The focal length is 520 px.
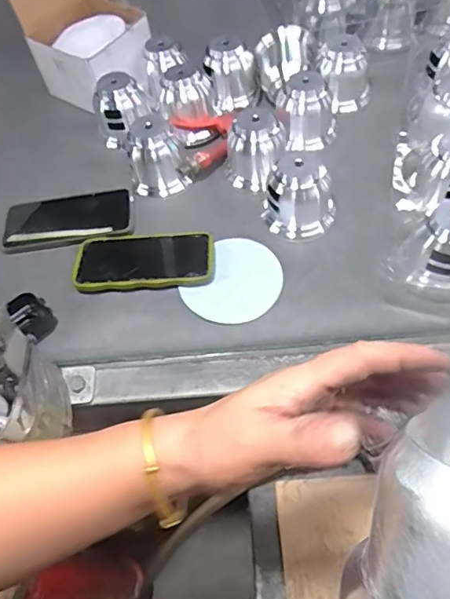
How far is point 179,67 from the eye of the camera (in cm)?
71.6

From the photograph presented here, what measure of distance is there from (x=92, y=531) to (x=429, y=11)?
86.5cm

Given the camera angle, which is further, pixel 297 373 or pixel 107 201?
pixel 107 201

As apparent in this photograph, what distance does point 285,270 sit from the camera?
0.607 metres

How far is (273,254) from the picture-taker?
0.622 m

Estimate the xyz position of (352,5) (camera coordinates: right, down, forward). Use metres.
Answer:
(0.195, -0.450, 0.780)

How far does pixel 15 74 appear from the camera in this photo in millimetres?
878

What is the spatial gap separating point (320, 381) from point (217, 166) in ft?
1.629

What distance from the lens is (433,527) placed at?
16.8cm

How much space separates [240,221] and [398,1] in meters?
0.439

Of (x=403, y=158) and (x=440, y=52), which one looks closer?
(x=403, y=158)

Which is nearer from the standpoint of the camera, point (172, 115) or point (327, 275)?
point (327, 275)

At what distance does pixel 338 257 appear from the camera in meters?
0.610

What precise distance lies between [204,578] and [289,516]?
0.807 meters

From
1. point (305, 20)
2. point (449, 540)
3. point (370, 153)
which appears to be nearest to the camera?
point (449, 540)

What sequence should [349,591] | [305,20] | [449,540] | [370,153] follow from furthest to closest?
[305,20] > [370,153] > [349,591] > [449,540]

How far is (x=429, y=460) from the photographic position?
7.00 inches

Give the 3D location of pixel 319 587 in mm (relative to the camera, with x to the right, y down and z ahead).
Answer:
(79, 242, 440)

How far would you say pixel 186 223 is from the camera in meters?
0.681

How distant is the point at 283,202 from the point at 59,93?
0.477 metres

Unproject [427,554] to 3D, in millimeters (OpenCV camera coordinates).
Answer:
(65, 82, 168)

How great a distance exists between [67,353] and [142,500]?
326mm

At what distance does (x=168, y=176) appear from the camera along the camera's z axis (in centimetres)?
67.6
